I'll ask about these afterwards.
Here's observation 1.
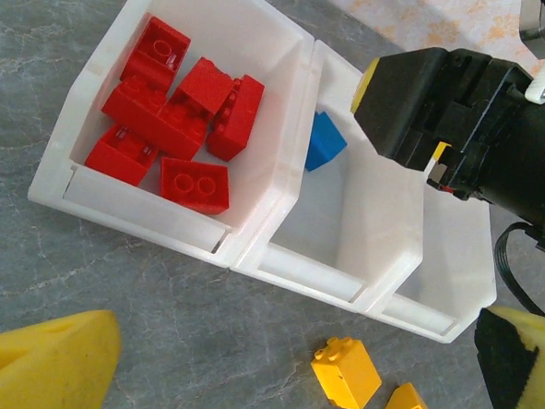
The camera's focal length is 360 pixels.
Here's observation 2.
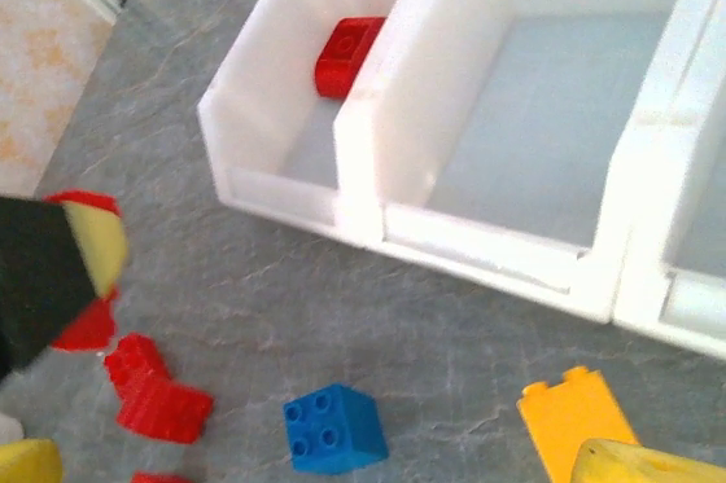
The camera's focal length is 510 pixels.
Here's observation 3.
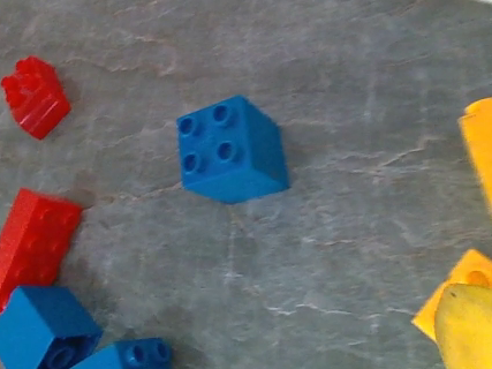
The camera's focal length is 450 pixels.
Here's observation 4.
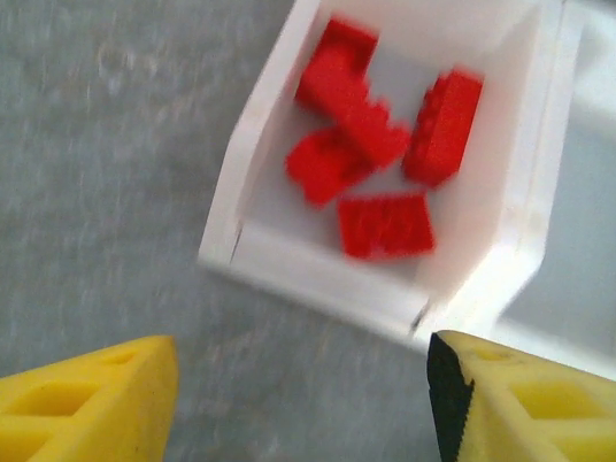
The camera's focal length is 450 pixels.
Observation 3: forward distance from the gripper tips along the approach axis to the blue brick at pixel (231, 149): 8.5 cm
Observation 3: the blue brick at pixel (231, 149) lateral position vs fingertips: 0.8 cm to the right
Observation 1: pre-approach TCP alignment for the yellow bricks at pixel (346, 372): 3.8 cm to the right, 16.2 cm down
